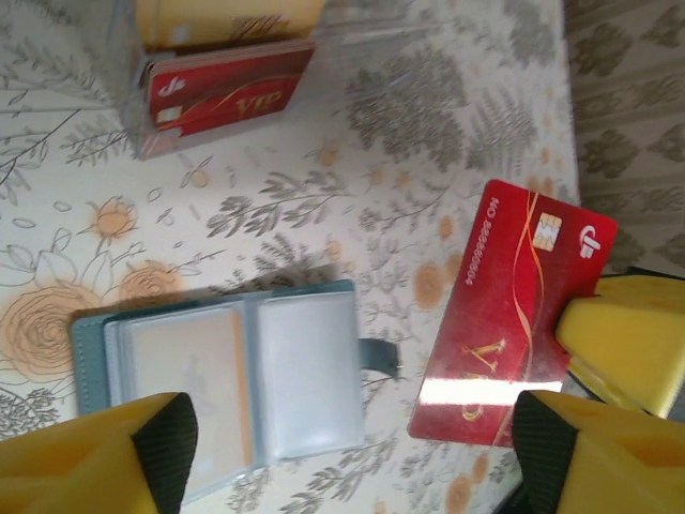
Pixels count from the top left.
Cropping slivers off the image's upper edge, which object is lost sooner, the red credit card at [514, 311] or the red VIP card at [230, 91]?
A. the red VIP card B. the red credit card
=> A
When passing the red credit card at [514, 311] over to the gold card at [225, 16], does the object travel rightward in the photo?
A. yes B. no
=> B
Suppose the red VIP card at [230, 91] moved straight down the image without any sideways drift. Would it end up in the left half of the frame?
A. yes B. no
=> A
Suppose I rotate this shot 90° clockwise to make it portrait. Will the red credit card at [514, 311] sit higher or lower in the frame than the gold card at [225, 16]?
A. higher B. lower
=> B
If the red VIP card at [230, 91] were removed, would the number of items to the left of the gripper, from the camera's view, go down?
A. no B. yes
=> B
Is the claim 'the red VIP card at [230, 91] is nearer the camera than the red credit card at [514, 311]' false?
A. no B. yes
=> B
